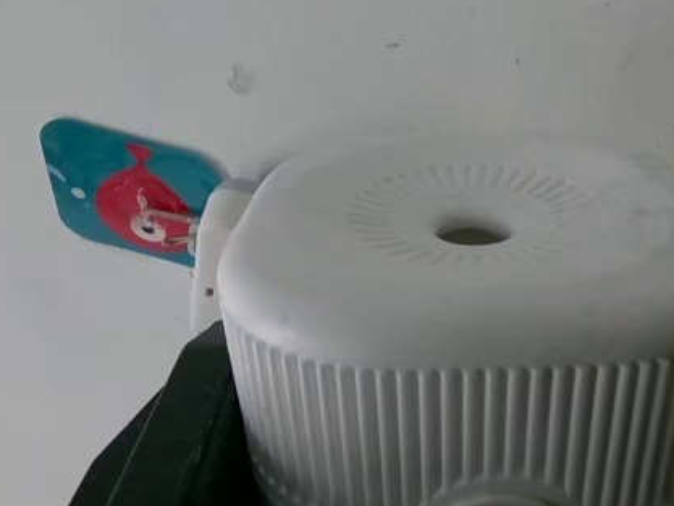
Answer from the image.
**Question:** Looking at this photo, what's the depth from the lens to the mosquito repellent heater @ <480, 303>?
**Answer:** 5.7 centimeters, roughly.

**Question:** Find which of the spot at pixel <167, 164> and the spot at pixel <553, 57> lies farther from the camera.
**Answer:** Farther: the spot at pixel <167, 164>

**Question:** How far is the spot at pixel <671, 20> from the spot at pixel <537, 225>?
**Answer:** About 14.7 centimeters, straight-line.

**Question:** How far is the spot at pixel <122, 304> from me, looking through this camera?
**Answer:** Depth: 35.7 centimeters.

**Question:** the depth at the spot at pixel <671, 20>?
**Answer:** I'd say 17.5 centimeters.

